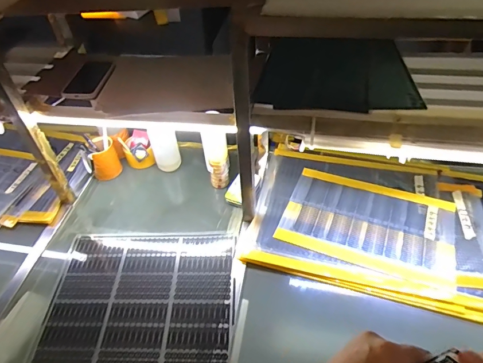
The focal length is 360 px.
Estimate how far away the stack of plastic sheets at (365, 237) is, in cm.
87.8
